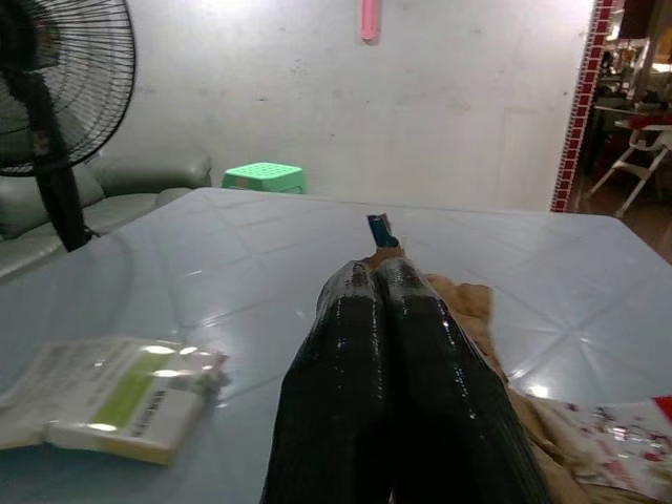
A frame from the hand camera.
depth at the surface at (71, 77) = 24.8 inches
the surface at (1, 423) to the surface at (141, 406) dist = 3.1 inches
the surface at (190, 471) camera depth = 9.6 inches
